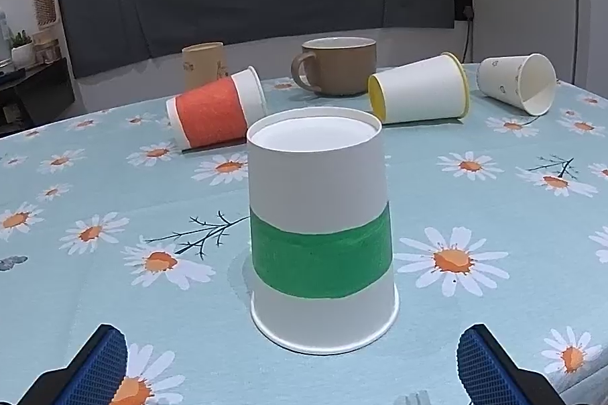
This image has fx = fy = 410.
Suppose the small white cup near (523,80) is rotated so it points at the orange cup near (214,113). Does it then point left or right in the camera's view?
left
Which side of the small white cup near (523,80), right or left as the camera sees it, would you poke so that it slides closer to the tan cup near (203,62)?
right
